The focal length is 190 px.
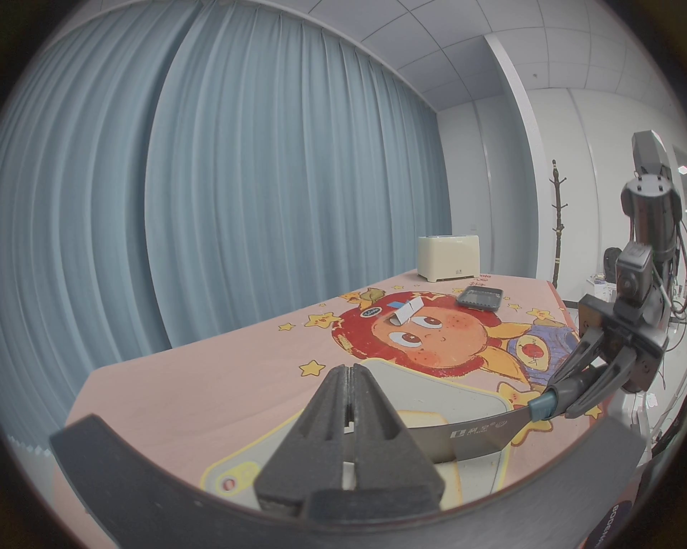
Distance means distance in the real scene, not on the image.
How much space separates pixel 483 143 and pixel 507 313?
2.925 meters

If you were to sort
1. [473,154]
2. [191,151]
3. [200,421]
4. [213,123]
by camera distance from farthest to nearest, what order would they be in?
[473,154]
[213,123]
[191,151]
[200,421]

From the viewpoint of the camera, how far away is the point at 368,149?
1.269m

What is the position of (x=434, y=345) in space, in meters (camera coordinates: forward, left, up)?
(0.271, -0.148, -0.115)

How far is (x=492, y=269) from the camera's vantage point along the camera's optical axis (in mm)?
2238

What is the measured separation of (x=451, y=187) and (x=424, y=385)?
3017 millimetres

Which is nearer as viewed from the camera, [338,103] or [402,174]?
[338,103]

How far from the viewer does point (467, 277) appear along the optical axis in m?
0.613

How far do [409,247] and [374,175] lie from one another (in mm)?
756

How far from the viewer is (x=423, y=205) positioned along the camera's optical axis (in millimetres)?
1873

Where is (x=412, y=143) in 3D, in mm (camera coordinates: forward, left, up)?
(1692, -757, 1421)

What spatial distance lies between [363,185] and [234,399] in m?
1.372

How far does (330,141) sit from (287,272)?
0.881 metres

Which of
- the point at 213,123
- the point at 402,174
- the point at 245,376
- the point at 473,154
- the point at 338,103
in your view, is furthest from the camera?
the point at 473,154

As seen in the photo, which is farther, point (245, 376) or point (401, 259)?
point (401, 259)

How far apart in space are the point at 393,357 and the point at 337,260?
963 millimetres

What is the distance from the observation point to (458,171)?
7.360 feet

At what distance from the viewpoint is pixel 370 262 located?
4.555 feet

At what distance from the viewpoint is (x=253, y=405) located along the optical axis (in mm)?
177

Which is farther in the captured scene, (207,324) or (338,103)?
(338,103)

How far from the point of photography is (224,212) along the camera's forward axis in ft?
2.473

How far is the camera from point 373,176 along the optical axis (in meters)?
1.318

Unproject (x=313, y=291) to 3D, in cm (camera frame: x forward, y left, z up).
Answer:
(108.3, 17.2, -10.6)
